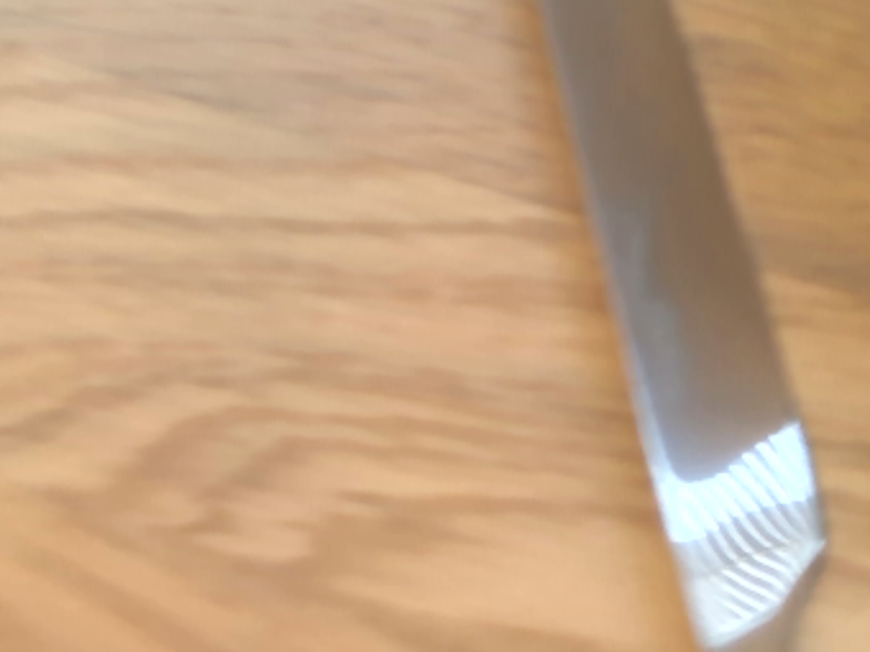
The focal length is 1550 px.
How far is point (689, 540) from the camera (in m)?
0.176
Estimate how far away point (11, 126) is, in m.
0.180
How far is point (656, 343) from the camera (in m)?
0.178
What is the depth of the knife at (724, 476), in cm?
17.9
